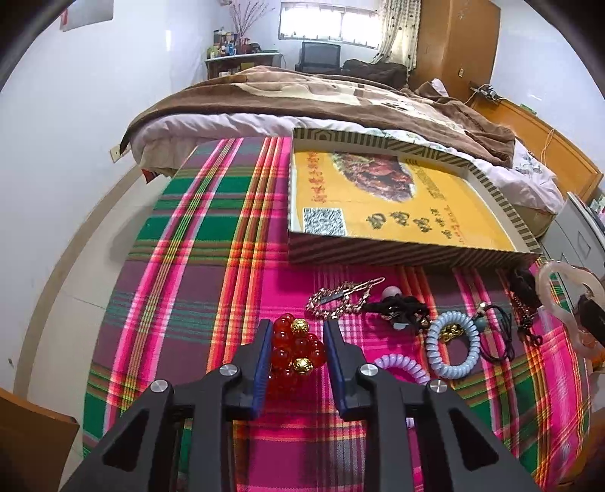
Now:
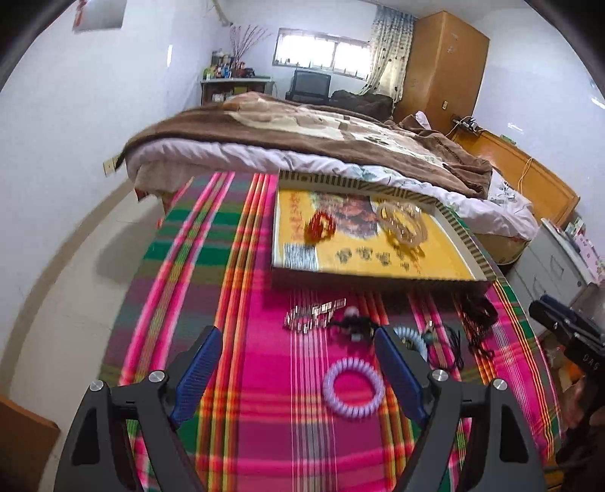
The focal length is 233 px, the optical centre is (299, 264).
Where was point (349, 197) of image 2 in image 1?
[375, 157]
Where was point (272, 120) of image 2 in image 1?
[282, 88]
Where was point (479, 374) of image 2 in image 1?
[528, 365]
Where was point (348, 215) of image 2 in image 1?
[376, 175]
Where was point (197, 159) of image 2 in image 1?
[203, 131]
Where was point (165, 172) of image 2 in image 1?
[170, 148]
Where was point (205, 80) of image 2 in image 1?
[209, 58]
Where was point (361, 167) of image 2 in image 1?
[382, 131]
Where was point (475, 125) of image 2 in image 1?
[493, 93]
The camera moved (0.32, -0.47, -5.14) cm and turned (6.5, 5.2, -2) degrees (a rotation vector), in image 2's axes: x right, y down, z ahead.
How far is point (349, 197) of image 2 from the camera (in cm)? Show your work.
Match in image 1: (375, 157)
Lens distortion: too large to triangulate
Depth ≈ 39.9 cm
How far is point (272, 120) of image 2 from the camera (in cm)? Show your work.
Match in image 1: (282, 88)
Lens distortion: too large to triangulate
Depth ≈ 87.2 cm
